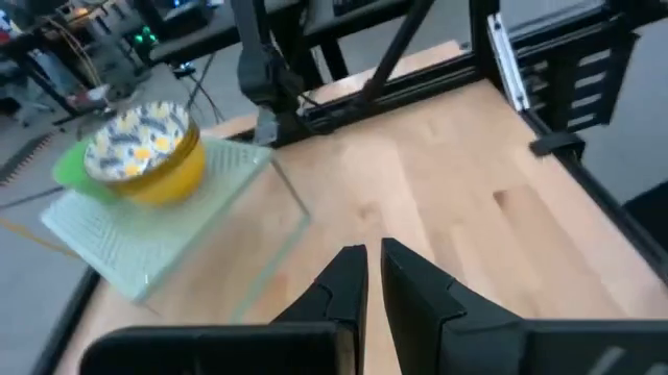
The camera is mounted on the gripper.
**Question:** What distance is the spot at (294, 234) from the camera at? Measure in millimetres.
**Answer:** Around 484 mm

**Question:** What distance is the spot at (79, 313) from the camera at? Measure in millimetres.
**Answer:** Around 531 mm

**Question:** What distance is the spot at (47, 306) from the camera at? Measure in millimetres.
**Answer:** Around 1788 mm

